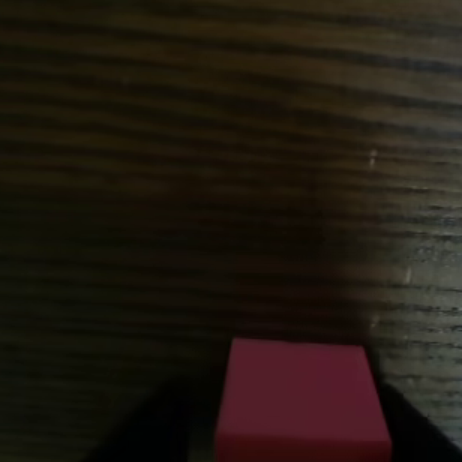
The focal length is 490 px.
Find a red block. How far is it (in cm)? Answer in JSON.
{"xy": [302, 428], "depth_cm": 7.3}
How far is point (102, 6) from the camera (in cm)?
7.8
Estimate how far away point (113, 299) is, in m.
0.093
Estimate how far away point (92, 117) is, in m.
0.084
